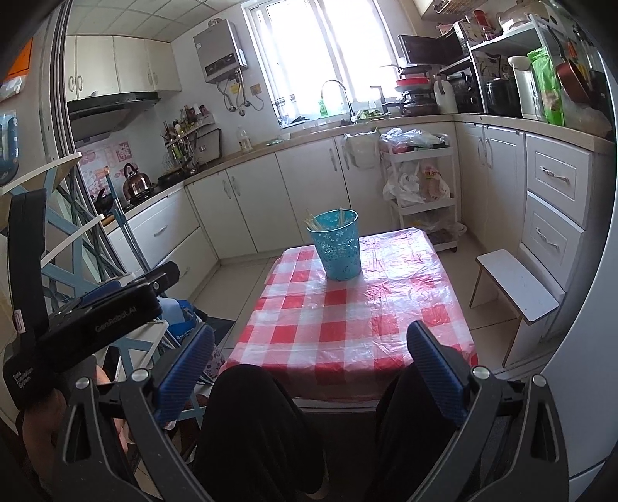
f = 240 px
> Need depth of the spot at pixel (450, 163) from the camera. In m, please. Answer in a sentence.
The camera is separated from the spot at pixel (450, 163) by 1.117 m.
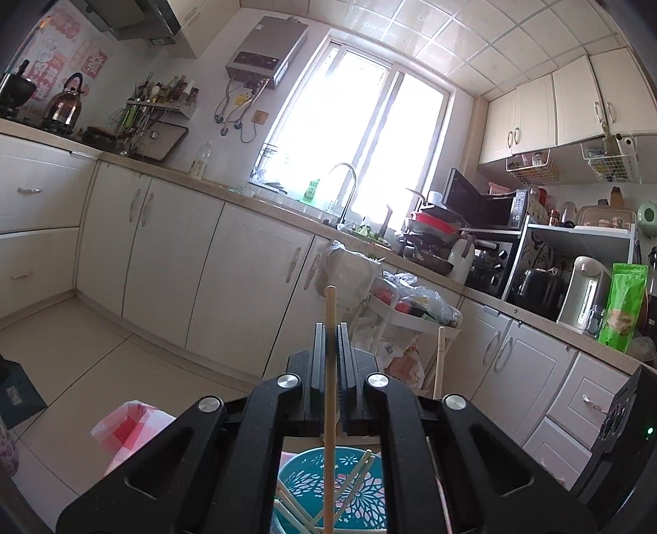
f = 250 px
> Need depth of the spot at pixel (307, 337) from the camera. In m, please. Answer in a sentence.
The camera is separated from the spot at pixel (307, 337) by 1.008 m.
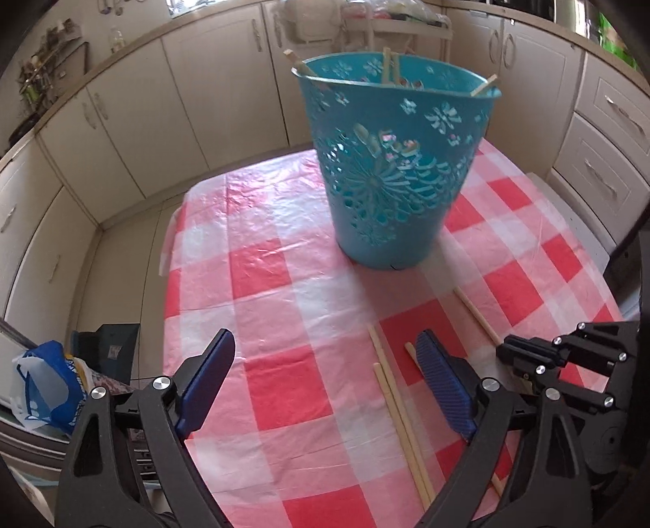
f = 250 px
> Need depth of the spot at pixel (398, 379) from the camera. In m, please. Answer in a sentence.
The camera is separated from the spot at pixel (398, 379) by 0.161 m.
